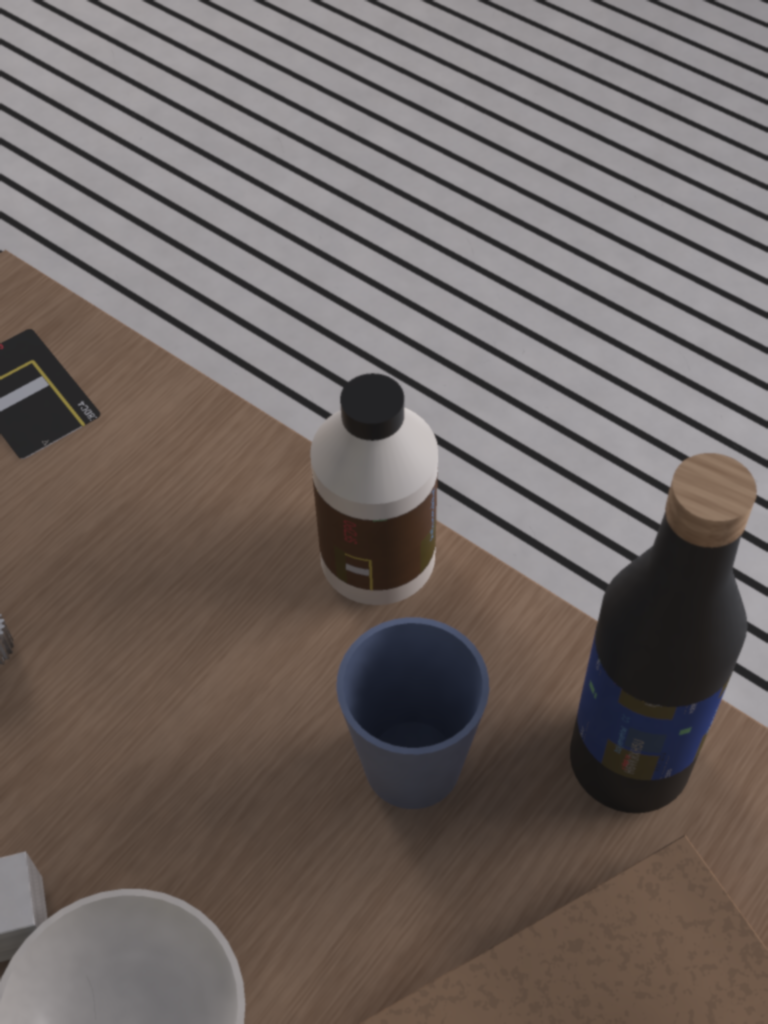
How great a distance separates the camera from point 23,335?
85.2 centimetres

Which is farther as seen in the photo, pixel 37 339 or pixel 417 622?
pixel 37 339

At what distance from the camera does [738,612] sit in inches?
21.95

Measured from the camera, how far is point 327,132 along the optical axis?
204.2cm

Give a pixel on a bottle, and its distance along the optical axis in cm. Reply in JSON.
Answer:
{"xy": [666, 644], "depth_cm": 55.1}

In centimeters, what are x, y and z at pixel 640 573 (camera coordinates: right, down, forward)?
(10.1, 2.4, 55.1)

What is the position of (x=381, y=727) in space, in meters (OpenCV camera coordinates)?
(-0.001, 0.107, 0.691)

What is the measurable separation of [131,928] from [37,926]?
4.2 cm

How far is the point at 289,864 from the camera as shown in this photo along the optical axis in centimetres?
66.3

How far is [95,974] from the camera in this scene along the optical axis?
630 mm

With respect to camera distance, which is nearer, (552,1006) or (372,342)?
(552,1006)

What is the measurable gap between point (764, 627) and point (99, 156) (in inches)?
45.29

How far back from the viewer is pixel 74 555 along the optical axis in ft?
2.503

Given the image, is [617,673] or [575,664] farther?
[575,664]

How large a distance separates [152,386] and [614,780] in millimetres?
363

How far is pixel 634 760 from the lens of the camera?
2.056ft

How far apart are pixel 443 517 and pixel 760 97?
2.924 ft

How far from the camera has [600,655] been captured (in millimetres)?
589
